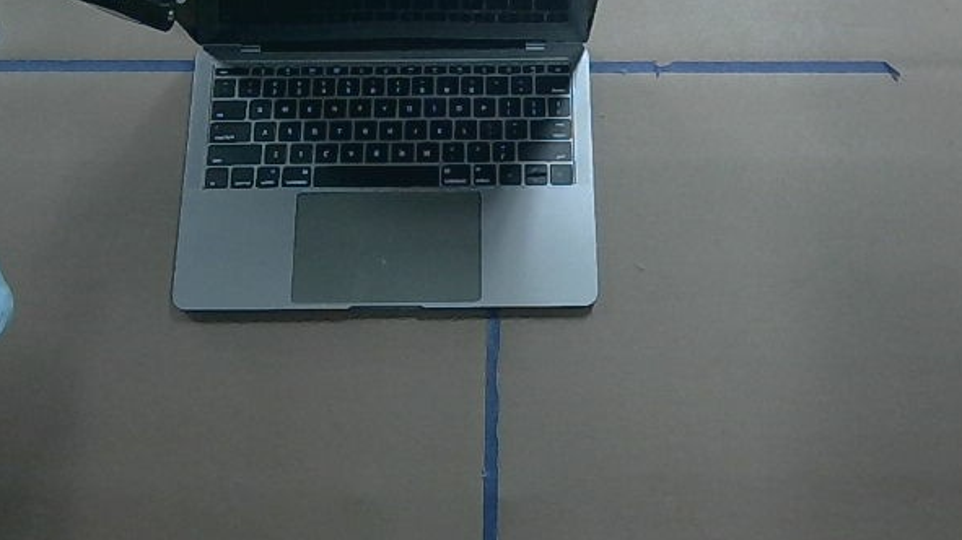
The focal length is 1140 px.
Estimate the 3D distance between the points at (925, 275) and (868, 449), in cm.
13.9
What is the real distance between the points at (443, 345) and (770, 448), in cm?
24.1
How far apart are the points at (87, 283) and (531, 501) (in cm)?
35.8
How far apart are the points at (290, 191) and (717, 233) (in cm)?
32.1
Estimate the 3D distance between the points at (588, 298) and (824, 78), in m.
0.263
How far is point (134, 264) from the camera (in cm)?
83.5
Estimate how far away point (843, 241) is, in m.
0.853
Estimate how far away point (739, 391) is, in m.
0.810
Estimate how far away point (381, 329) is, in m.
0.822
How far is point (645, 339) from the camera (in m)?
0.820
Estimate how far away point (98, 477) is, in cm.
78.8
